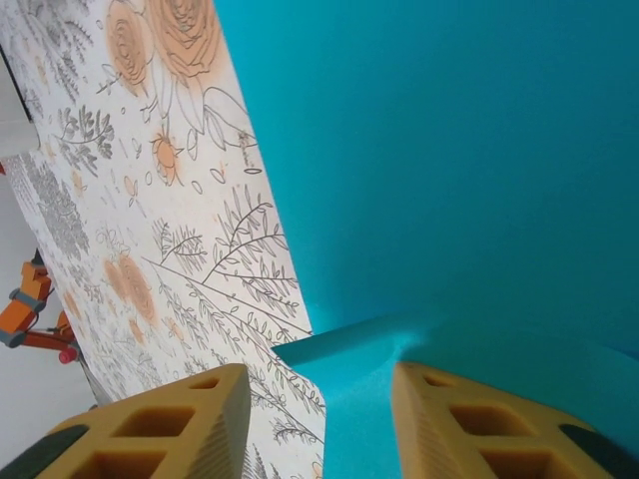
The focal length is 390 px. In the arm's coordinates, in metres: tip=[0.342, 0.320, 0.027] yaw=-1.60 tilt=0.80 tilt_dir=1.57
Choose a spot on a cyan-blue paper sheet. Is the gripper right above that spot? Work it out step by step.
Cyan-blue paper sheet: at (449, 144)
Going straight down, the gripper lands at: (326, 379)
Error right in the image ≈ 0.017 m
Error up in the image ≈ 0.058 m
Image right, in the arm's axes = (cos(yaw), sin(yaw)) = (cos(-1.60), sin(-1.60)) = (-0.029, -1.000)
Image up, in the arm's axes = (-sin(yaw), cos(yaw)) = (1.000, -0.029)
Move = error right · image right + error up · image up = 0.017 · (-0.029, -1.000) + 0.058 · (1.000, -0.029) = (0.058, -0.019) m
Target = tip + move = (0.342, 0.320) + (0.058, -0.019) = (0.400, 0.301) m
Distance to move = √(0.058² + (-0.019)²) = 0.061 m
Lined up (within 0.02 m)? 0.061 ≥ 0.02, so no
